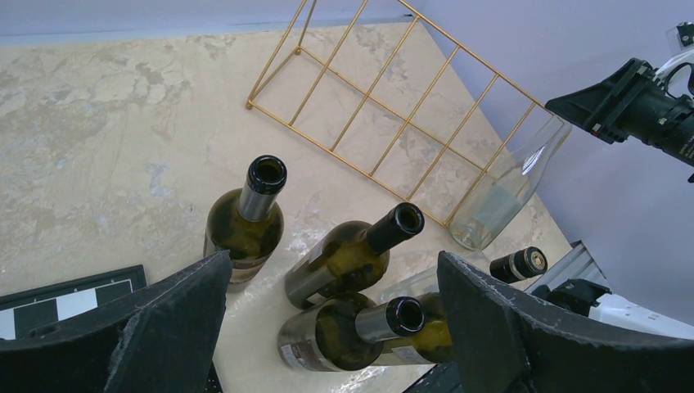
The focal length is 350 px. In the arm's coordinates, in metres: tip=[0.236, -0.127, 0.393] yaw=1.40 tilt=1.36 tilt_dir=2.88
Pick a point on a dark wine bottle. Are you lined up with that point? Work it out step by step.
Dark wine bottle: pixel (343, 265)
Going straight down, the gripper lands at: (233, 346)
Offset right in the picture ~ 0.077 m
Offset up in the picture ~ 0.061 m
Picture right, in the arm's axes = (cos(yaw), sin(yaw)) = (cos(1.40), sin(1.40)) = (0.170, 0.985)
Picture up, in the arm's axes = (-sin(yaw), cos(yaw)) = (-0.985, 0.170)
Move = offset right * picture right + offset up * picture up = 0.077 * (0.170, 0.985) + 0.061 * (-0.985, 0.170) = (-0.047, 0.086) m
Goal = tip + move = (0.236, -0.127) + (-0.047, 0.086) = (0.189, -0.041) m
Length of the move = sqrt((-0.047)**2 + 0.086**2) = 0.098 m
Lined up (within 0.02 m)? 0.098 >= 0.02, so no
